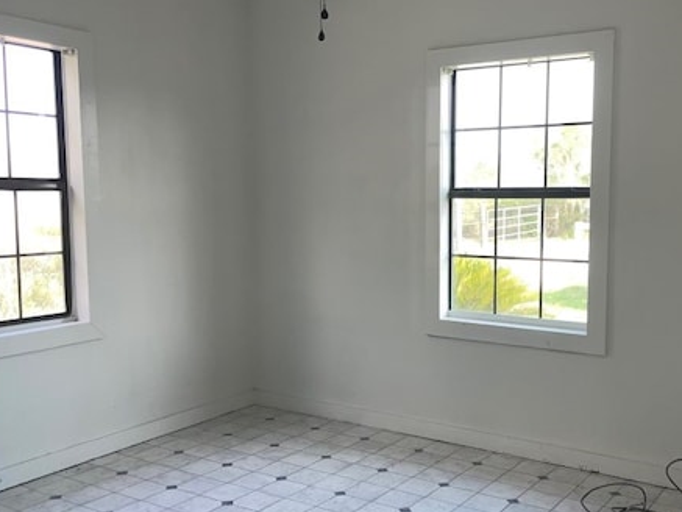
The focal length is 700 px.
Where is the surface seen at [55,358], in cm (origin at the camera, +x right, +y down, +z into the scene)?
(-152, 55, 390)

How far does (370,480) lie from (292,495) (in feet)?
1.42

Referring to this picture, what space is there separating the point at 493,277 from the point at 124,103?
2367mm

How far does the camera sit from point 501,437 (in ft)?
13.2

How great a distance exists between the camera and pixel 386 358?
175 inches

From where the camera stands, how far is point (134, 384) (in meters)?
4.31

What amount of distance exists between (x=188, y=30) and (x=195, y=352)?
2041 millimetres

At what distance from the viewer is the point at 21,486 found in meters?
3.73

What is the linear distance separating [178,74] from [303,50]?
810 mm

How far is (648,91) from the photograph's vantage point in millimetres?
3418

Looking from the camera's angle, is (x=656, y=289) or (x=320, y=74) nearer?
(x=656, y=289)

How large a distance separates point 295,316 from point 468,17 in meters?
2.24

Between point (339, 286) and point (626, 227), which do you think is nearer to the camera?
point (626, 227)

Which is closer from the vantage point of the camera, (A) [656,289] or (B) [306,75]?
(A) [656,289]

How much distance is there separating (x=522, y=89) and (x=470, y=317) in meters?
1.36

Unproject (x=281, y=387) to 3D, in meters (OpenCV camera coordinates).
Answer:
(-0.41, 0.93, 4.97)

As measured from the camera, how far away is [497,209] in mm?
4052

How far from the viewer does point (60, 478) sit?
383 cm

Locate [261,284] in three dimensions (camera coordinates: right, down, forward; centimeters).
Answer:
(-56, 21, 502)

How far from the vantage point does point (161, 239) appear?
4.43 meters

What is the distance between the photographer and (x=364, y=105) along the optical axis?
442cm
